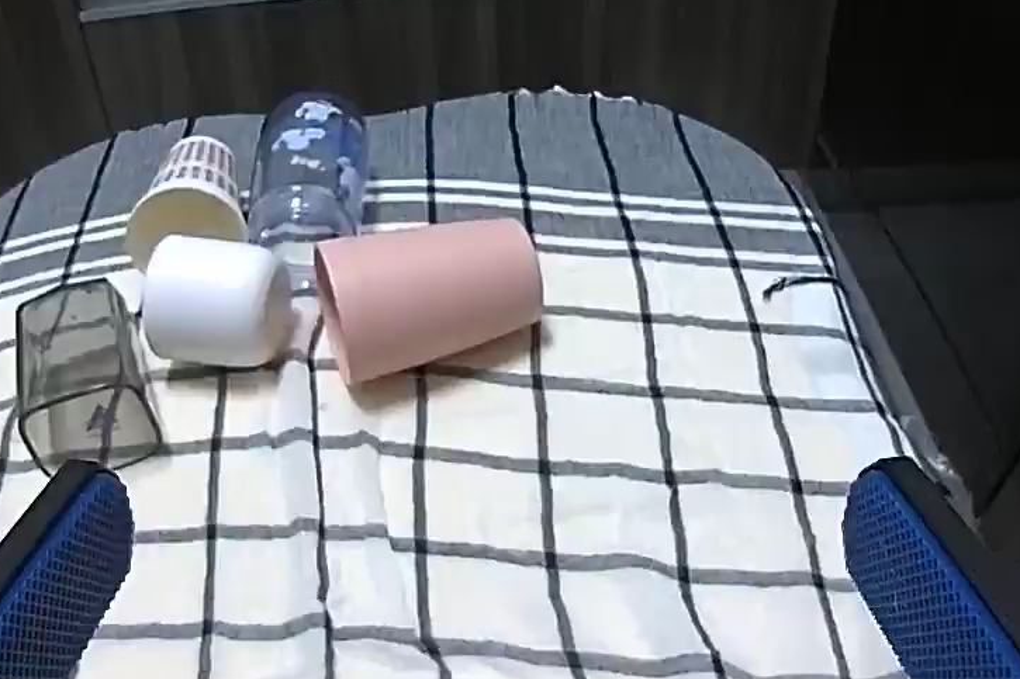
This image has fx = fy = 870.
For a two-finger grasp, how wide is the white cup at x=220, y=304, in inches? Leave out the unit. 3.1
What's the distance to the white cup at x=220, y=304 from the camera position, in inches? Leave out the unit. 16.6
